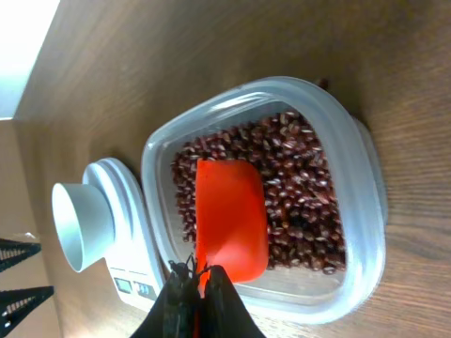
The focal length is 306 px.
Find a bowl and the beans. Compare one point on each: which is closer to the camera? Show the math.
Bowl: pixel (81, 225), depth: about 35.5 cm
Beans: pixel (306, 189), depth: about 16.5 cm
Comparison: 16.5 < 35.5
Closer to the camera: beans
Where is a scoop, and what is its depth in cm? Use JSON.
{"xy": [231, 220], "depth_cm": 13.0}
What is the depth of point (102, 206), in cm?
38.4
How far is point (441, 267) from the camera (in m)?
0.16
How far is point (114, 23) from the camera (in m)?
0.39
